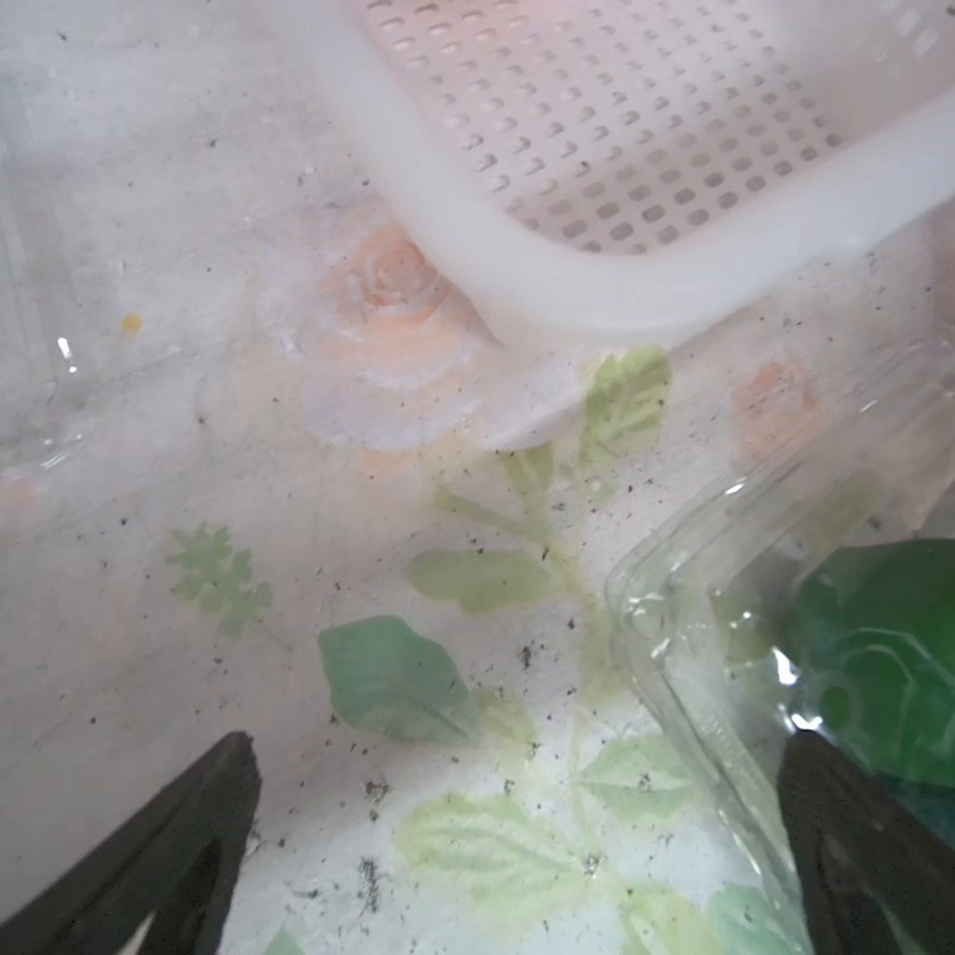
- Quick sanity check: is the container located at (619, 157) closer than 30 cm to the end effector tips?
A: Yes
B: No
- A
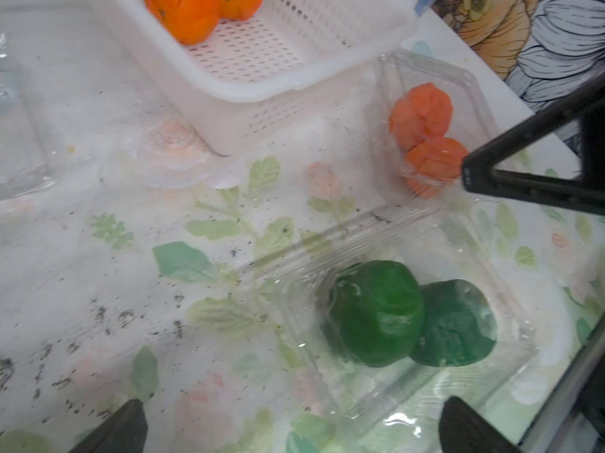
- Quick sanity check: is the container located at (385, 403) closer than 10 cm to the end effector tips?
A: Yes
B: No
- B
